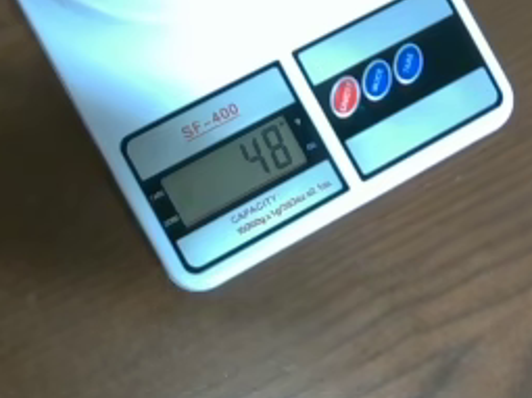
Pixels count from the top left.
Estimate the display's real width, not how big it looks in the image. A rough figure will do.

19 mm

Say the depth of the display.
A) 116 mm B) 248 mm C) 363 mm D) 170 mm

B)

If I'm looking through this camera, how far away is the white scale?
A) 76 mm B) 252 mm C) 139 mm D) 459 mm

B)

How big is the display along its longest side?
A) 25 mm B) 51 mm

B)

